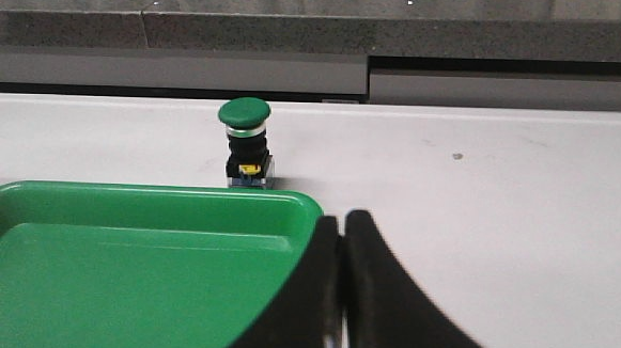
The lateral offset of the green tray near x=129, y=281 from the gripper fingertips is 139 mm to the left.
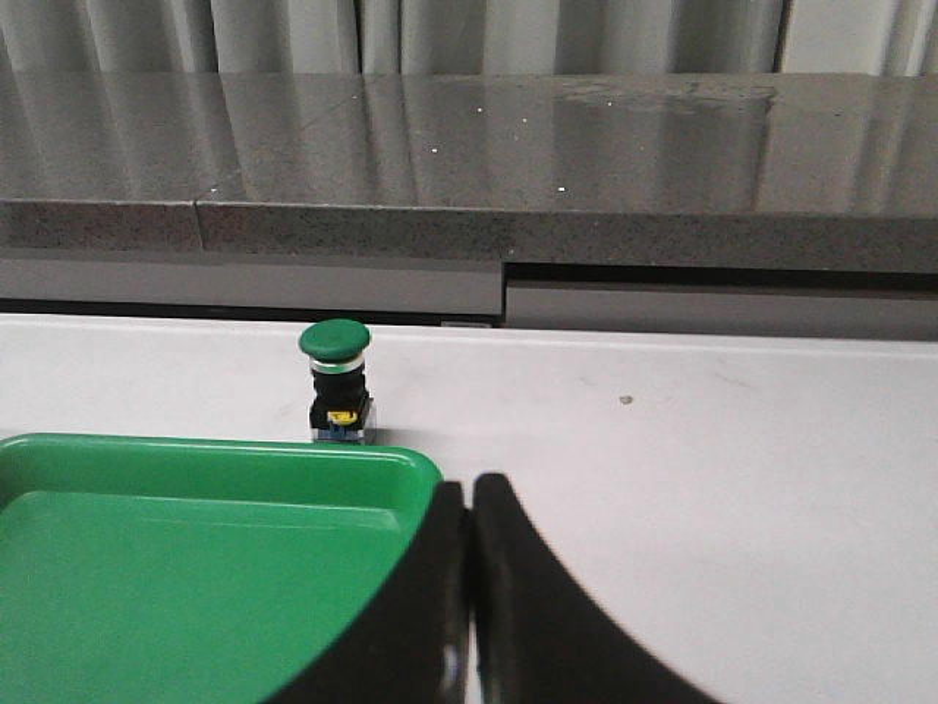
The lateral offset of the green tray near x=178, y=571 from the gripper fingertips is 139 mm to the left.
